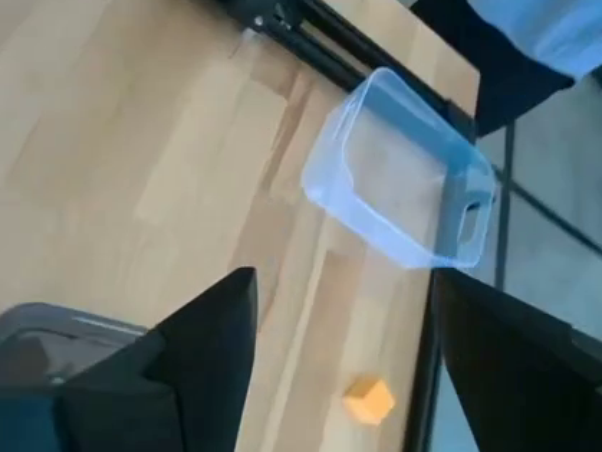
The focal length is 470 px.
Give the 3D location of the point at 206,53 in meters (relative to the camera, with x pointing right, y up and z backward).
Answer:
(-0.093, 0.169, -0.450)

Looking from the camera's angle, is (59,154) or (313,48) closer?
(59,154)

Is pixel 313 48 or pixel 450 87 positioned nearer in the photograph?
pixel 313 48

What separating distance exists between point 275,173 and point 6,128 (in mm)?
232

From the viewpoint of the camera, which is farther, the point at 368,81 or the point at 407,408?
the point at 407,408

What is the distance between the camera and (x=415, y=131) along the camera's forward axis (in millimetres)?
566

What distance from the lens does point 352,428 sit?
1.490 feet

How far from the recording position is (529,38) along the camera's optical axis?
0.668 metres

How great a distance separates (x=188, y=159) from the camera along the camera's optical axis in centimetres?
41.8

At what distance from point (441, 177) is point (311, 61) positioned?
0.223 m

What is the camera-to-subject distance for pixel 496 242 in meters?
2.095

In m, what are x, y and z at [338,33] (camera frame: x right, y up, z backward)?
(0.043, 0.223, -0.533)

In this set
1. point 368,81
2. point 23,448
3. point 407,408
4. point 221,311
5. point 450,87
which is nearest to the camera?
point 23,448

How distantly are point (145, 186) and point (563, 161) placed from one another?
8.950 ft

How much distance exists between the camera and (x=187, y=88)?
43.2 centimetres

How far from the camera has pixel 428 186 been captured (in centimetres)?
58.7

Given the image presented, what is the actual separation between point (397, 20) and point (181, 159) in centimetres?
37.4

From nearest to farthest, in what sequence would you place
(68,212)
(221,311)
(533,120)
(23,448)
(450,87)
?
1. (23,448)
2. (221,311)
3. (68,212)
4. (450,87)
5. (533,120)

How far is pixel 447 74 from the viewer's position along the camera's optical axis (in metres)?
0.651

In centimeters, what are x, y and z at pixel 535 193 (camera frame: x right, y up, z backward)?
(118.3, 16.4, -234.7)

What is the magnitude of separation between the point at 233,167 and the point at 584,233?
262.6cm

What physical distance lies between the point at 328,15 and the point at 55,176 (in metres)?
0.343

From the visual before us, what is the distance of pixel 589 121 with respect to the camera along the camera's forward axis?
2854 mm
